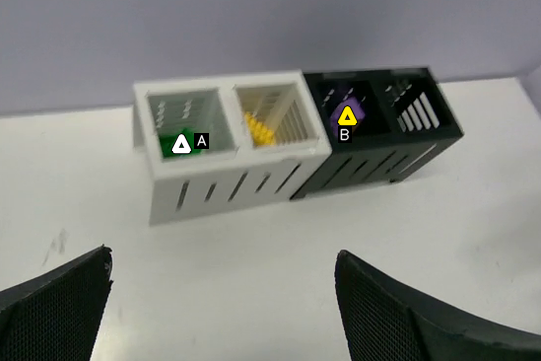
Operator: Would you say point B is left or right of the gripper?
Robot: right
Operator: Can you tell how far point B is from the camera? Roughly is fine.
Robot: 49 centimeters
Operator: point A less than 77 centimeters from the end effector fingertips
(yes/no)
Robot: yes
